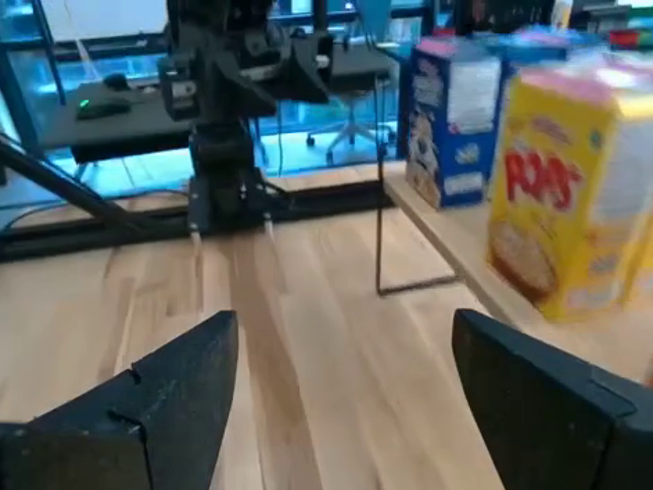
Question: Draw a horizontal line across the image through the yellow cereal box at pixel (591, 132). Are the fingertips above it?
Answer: nope

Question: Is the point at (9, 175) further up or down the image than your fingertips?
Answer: up

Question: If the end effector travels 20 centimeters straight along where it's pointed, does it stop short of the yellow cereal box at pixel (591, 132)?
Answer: nope

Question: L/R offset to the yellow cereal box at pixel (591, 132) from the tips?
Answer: right by 12.1 centimeters

